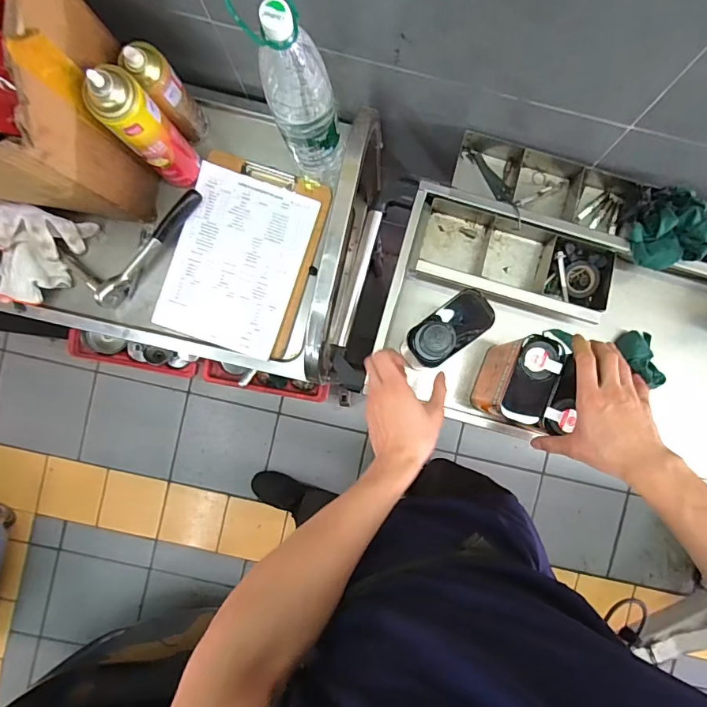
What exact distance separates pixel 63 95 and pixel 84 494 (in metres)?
1.337

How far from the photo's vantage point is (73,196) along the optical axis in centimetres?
71.5

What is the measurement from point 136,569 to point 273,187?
1.379 m

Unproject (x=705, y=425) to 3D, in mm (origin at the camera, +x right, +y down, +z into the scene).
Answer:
(644, 132, 762)

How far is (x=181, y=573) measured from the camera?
5.026ft

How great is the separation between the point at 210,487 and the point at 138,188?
41.83 inches

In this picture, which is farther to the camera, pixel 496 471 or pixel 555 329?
pixel 496 471

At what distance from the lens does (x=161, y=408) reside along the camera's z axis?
159.5 cm

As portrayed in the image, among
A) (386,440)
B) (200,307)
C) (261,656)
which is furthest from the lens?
(200,307)

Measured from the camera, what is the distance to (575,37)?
59.5cm

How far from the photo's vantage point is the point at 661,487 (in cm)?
42.2

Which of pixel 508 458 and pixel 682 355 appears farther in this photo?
pixel 508 458

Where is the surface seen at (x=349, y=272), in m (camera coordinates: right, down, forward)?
(-0.002, -0.126, 0.756)

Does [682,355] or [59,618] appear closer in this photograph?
[682,355]

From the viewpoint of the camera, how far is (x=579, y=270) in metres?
0.742

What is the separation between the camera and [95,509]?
1.562 m

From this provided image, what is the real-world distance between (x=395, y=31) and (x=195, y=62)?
13.17 inches

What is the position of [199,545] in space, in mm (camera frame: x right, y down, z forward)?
(-521, 666, 1542)

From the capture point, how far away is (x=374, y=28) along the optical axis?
649 millimetres

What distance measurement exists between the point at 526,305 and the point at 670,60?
33.5 centimetres

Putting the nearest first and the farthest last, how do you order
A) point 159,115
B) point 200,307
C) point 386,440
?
1. point 386,440
2. point 159,115
3. point 200,307

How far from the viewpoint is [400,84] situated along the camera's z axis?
2.339 feet

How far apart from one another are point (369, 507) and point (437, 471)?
0.505 meters
